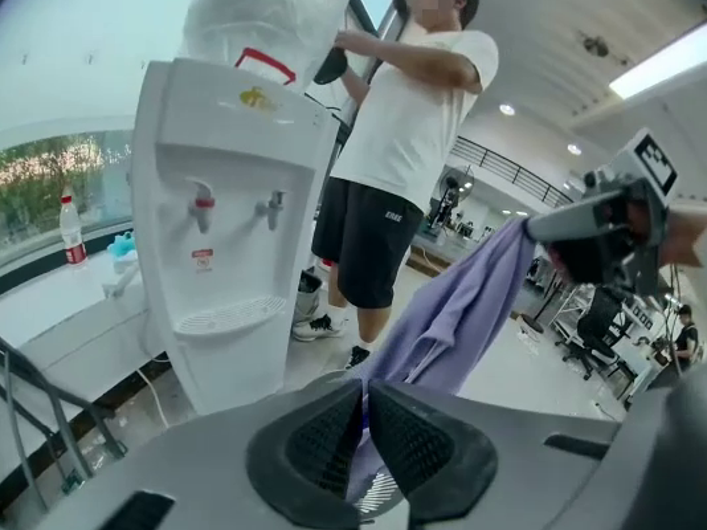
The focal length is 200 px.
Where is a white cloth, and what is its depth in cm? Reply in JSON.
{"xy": [408, 121], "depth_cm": 43.8}
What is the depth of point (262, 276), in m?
0.40
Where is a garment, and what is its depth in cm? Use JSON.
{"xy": [367, 227], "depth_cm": 54.0}
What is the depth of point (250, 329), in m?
0.40
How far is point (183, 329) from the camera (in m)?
0.28
